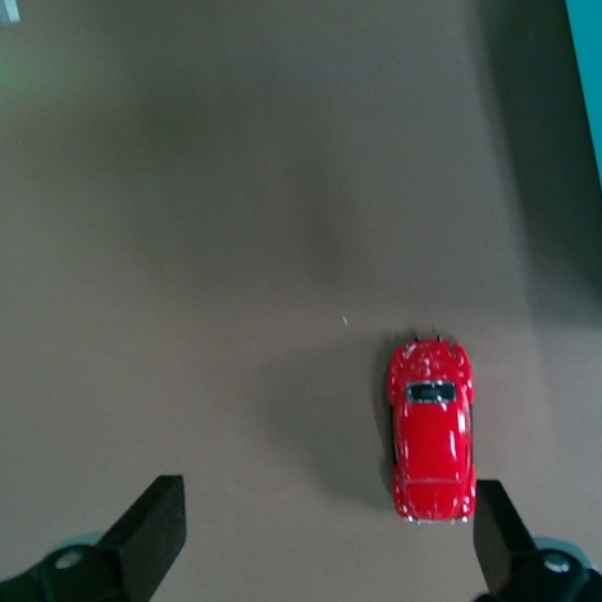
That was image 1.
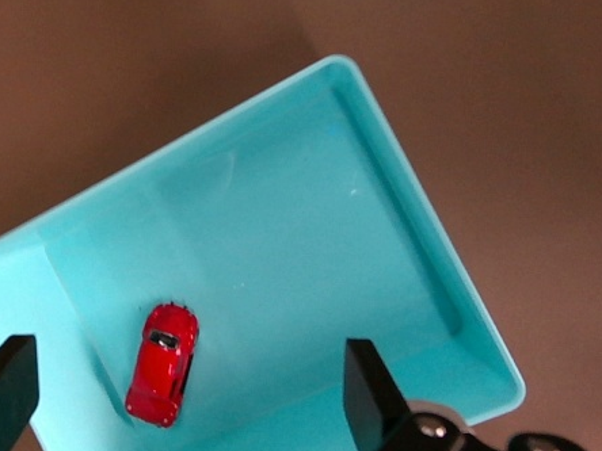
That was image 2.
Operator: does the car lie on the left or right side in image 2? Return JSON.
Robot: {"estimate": "left"}
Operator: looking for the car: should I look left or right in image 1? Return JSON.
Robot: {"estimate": "right"}
